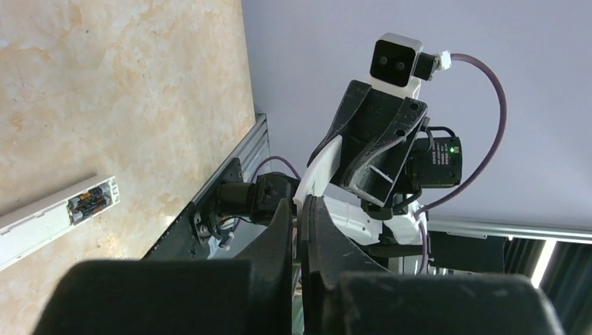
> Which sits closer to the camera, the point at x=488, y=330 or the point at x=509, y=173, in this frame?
point at x=488, y=330
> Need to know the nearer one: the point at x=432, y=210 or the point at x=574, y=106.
point at x=574, y=106
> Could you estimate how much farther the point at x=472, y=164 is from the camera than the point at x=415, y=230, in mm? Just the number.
268
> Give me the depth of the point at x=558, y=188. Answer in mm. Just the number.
792
